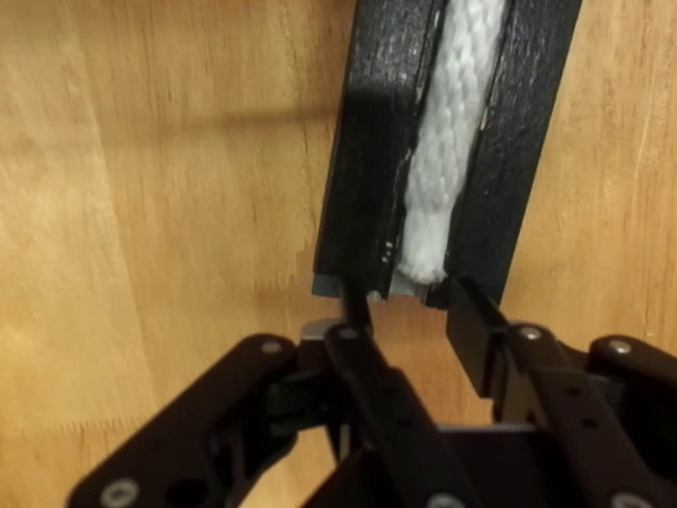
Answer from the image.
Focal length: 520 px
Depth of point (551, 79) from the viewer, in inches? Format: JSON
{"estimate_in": 6.6}
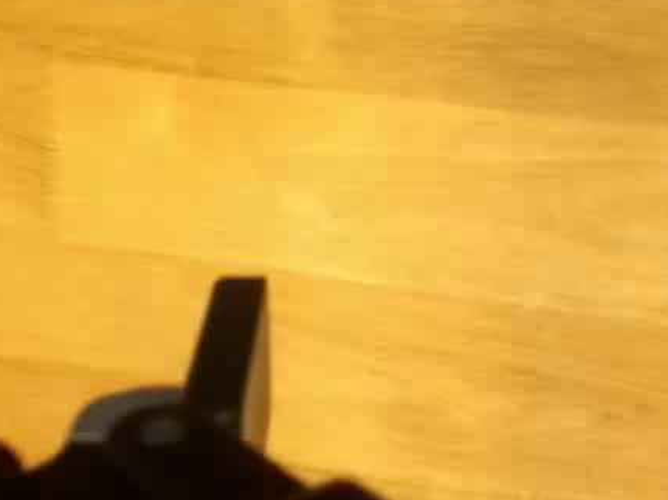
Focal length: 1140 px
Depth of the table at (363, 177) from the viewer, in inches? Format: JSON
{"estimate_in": 18.1}
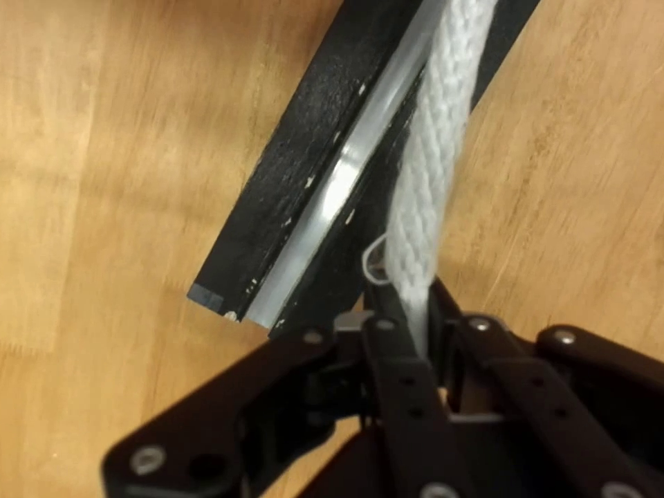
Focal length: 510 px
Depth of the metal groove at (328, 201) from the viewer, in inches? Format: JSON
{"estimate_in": 8.6}
